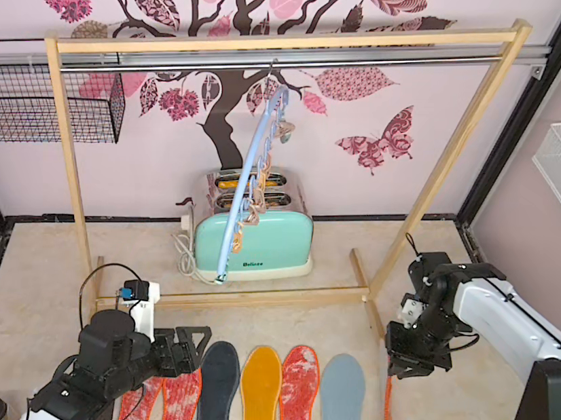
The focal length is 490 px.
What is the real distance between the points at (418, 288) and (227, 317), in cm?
41.6
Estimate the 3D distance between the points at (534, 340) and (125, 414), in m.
0.663
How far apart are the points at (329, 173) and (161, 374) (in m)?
0.708
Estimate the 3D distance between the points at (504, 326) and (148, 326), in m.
0.453
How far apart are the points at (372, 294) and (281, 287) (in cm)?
19.5
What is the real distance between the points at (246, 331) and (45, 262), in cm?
51.7
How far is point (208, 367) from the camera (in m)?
0.977
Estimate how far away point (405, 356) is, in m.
0.784
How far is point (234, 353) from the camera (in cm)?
99.6
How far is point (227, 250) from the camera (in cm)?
65.1
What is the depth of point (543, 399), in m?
0.475
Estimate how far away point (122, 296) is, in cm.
70.5
